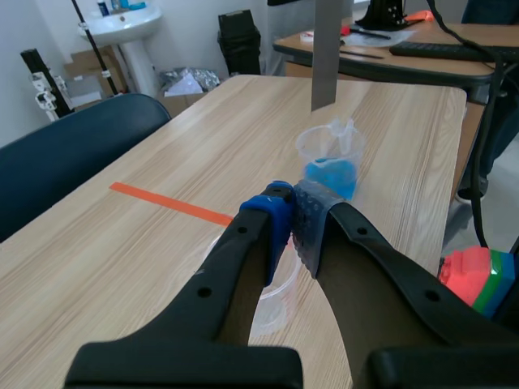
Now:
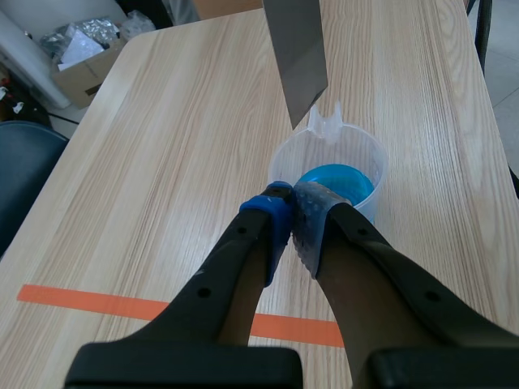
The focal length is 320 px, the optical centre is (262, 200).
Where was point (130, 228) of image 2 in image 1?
[196, 169]
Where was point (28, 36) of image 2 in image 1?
[152, 67]
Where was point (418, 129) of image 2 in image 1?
[404, 162]
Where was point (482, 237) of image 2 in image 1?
[418, 221]
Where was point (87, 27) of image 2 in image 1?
[197, 73]
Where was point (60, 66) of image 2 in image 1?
[165, 93]
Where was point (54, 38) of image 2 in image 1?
[170, 74]
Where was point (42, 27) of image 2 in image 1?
[165, 64]
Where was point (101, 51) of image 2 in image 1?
[200, 92]
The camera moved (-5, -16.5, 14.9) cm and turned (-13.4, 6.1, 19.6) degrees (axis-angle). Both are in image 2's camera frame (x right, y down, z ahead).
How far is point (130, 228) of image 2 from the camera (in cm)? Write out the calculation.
In image 1: (196, 169)
Lens distortion: small
Without the rotation = (196, 169) rotated by (13.4, -6.1, -19.6) degrees = (136, 122)
Shift in y = 122 − 228 = -106 px
Pixels from centre = 122 − 200 = -78 px
Depth = (focal length × move down − pixels from centre × move ahead) / shift = (320 × (-16.5) − (-78) × 14.9) / (-106) = (-5280 − (-1162.2)) / (-106) = -4117.8 / (-106) = 38.8 cm
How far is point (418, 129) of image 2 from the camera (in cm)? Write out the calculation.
In image 1: (404, 162)
Lens distortion: small
Without the rotation = (404, 162) rotated by (13.4, -6.1, -19.6) degrees = (340, 44)
Shift in y = 44 − 129 = -85 px
Pixels from centre = 44 − 200 = -156 px
Depth = (focal length × move down − pixels from centre × move ahead) / shift = (320 × (-16.5) − (-156) × 14.9) / (-85) = (-5280 − (-2324.4)) / (-85) = -2955.6 / (-85) = 34.8 cm
